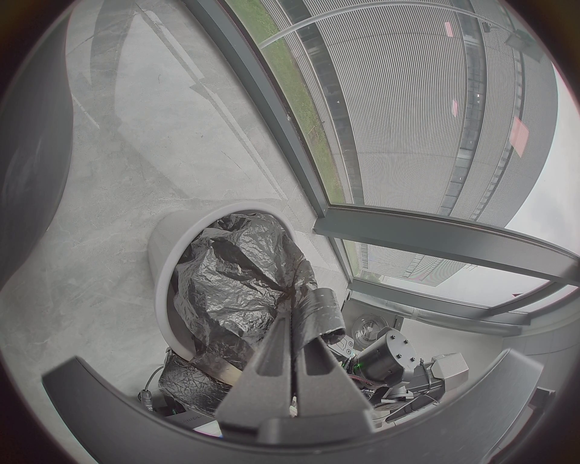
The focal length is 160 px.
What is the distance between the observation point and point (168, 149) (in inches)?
9.49

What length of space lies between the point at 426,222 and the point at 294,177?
0.593 meters

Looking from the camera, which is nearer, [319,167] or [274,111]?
[274,111]

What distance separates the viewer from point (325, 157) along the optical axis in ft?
1.829

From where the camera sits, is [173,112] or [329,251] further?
[329,251]

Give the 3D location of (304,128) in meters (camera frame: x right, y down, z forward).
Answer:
(0.049, -0.358, 0.475)

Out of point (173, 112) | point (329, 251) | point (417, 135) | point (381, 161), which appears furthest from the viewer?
point (329, 251)

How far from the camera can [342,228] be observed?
2.274 feet

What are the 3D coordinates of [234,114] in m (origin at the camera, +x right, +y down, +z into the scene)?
(-0.143, -0.303, 0.328)

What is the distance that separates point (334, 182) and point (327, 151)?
0.508 feet

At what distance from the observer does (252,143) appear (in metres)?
0.396

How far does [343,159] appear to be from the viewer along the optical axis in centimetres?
54.0

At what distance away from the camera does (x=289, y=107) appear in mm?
414

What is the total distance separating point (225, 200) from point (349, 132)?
0.436 meters

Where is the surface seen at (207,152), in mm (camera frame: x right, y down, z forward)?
(-190, -184, 309)

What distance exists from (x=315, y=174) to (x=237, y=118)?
0.370 meters

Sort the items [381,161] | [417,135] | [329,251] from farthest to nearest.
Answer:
[329,251], [381,161], [417,135]

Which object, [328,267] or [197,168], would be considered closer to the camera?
[197,168]

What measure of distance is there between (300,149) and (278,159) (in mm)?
92

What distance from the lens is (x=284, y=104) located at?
1.308 feet

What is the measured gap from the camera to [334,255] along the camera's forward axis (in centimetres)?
113.2

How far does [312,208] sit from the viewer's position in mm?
732

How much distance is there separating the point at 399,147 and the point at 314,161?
1.026 feet
